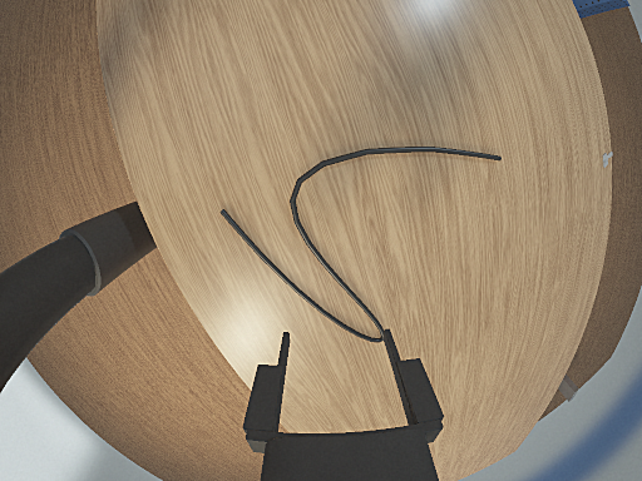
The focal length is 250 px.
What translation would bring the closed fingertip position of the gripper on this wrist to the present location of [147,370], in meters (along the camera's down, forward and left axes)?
(0.839, 1.135, 1.224)

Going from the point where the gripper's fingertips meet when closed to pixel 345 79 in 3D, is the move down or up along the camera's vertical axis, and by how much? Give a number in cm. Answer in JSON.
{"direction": "up", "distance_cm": 20.2}

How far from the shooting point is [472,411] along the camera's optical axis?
0.36 meters

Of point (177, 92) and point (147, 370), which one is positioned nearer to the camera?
point (177, 92)

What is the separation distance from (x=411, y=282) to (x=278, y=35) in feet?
0.87

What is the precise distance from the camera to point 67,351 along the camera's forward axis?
50.79 inches

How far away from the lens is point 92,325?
1177 mm

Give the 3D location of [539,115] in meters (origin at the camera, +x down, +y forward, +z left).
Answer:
(-0.144, 0.187, -0.252)

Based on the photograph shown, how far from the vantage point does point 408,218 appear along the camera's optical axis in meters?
0.22

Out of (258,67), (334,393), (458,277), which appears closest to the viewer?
(258,67)

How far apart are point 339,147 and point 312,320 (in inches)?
6.76

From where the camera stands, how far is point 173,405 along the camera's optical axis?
1444 mm

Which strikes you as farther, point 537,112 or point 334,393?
point 334,393

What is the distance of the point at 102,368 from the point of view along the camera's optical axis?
1333mm

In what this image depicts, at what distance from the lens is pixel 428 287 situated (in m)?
0.25

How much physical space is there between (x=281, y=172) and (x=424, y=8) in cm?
21.7

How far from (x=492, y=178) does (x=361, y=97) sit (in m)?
0.15

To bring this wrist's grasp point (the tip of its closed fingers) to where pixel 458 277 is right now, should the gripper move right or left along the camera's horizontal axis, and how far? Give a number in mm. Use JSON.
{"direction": "right", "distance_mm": 140}

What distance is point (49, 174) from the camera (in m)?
0.83

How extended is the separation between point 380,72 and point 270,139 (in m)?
0.11

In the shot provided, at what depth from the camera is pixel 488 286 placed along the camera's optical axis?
0.836ft

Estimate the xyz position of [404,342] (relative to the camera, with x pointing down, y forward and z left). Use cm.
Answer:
(12.2, 27.3, -10.0)

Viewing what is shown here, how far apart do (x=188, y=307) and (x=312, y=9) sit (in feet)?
4.27

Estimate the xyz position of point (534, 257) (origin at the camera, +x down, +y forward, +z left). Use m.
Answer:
(0.022, 0.247, -0.280)

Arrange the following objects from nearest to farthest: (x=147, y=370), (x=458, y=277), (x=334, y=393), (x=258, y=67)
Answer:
(x=258, y=67) → (x=458, y=277) → (x=334, y=393) → (x=147, y=370)

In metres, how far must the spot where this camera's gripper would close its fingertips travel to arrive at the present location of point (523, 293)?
0.28
